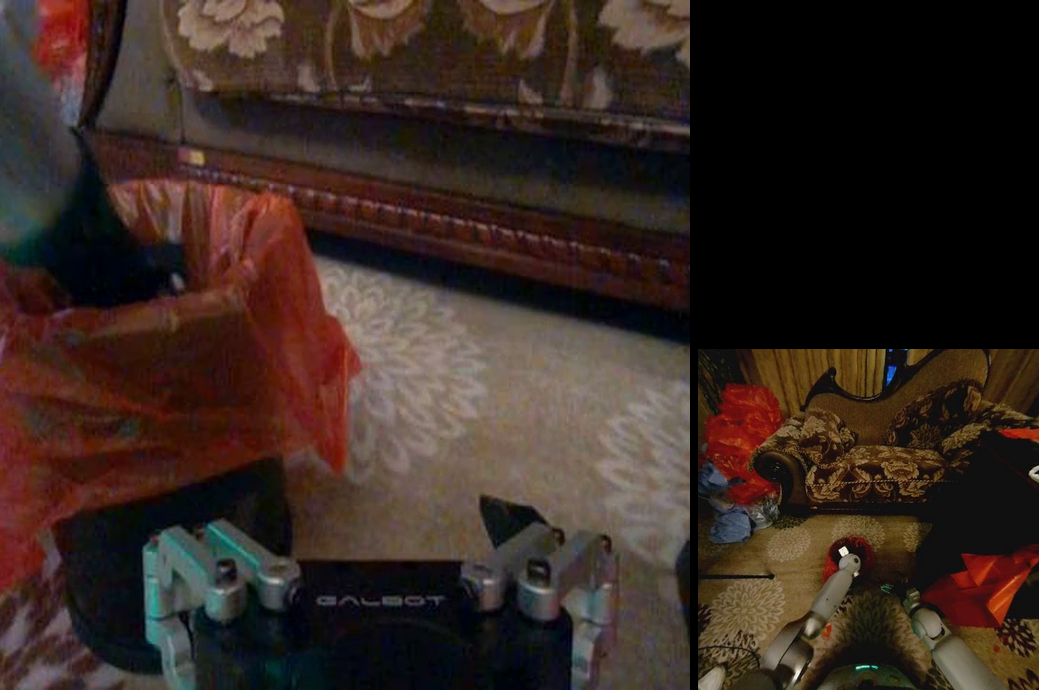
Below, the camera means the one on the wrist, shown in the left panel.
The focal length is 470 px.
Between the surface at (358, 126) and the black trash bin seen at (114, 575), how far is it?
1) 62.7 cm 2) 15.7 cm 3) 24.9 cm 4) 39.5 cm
1) 62.7 cm
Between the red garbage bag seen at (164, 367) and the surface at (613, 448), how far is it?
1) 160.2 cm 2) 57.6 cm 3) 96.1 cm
2) 57.6 cm
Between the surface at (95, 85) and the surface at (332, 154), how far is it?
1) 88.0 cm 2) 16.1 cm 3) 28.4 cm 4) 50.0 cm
4) 50.0 cm
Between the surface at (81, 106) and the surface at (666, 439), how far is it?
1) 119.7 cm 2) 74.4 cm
1) 119.7 cm
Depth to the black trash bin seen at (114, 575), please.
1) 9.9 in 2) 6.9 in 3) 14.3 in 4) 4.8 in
3) 14.3 in
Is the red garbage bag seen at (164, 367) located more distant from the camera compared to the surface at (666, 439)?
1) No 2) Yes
1) No
